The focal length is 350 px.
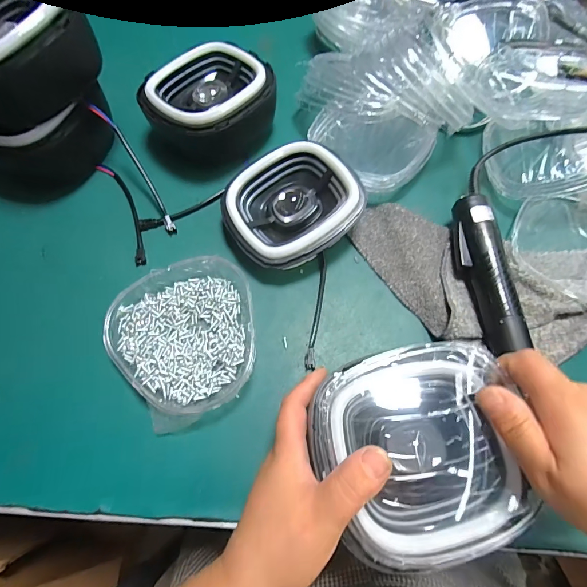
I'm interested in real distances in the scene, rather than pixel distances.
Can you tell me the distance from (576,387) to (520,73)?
0.381 metres

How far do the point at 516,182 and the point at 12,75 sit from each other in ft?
1.681

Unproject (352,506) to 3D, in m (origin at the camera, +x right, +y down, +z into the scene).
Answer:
(0.033, 0.119, 0.198)

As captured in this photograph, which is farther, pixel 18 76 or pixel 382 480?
pixel 18 76

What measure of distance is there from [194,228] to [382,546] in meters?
0.346

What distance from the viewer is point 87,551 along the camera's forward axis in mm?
616

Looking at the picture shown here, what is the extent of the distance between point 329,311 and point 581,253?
286 millimetres

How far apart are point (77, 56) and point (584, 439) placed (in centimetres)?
52.8

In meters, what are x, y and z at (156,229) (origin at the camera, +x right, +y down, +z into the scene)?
(-0.157, -0.073, 0.403)

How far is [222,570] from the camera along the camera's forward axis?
0.215 m

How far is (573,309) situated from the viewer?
0.341m

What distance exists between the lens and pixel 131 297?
34.9 cm

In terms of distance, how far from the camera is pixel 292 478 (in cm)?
23.0

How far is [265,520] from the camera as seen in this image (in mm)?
213

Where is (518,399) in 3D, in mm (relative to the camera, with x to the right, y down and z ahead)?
(135, 64, 212)

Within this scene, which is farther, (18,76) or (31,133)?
(31,133)

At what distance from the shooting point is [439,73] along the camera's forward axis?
36.6 centimetres

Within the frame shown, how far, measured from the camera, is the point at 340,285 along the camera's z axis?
1.230 feet

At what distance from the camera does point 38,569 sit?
54.8 centimetres

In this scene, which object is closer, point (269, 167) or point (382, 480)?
point (382, 480)

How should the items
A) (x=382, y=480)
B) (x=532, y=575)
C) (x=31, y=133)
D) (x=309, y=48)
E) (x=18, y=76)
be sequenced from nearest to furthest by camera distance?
(x=382, y=480) < (x=18, y=76) < (x=31, y=133) < (x=309, y=48) < (x=532, y=575)

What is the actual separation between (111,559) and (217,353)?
0.592m

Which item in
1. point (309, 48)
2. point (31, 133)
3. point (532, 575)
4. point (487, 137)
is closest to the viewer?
point (31, 133)
